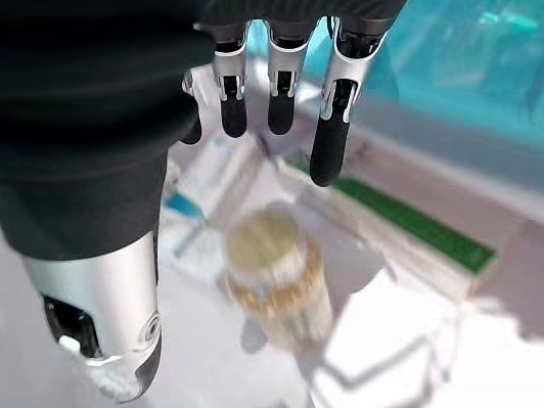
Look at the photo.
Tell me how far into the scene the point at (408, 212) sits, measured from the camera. Close to 23 centimeters.
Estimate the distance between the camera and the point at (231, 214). The camera is 28 centimeters from the point at (231, 214).
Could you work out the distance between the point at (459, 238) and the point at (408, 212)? It comes to 4 centimeters.
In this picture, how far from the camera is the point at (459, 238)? Estimated at 21 centimeters.
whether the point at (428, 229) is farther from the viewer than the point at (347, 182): no
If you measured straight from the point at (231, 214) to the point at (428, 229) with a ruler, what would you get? Roughly 16 centimeters.
